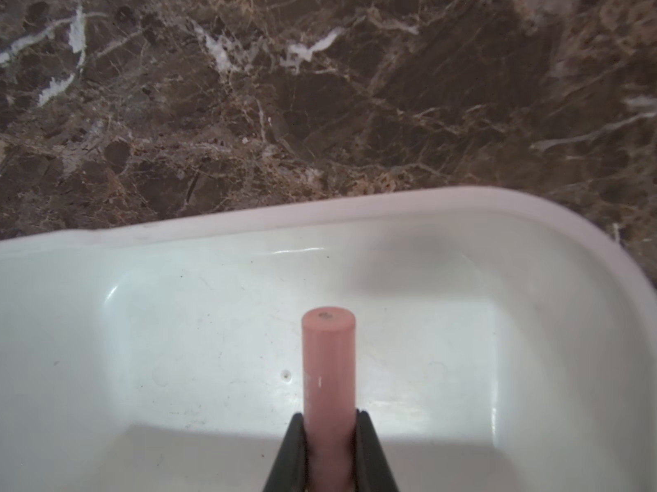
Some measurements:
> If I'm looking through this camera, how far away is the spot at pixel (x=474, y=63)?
0.123 m.
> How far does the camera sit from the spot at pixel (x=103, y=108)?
0.154 m.
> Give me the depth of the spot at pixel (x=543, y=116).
0.121 m.
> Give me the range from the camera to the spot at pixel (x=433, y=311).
0.134 m.
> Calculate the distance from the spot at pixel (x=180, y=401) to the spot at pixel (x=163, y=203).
0.109 m.
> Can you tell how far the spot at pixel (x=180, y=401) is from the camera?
0.164 m.
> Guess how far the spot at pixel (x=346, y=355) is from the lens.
0.079 m.
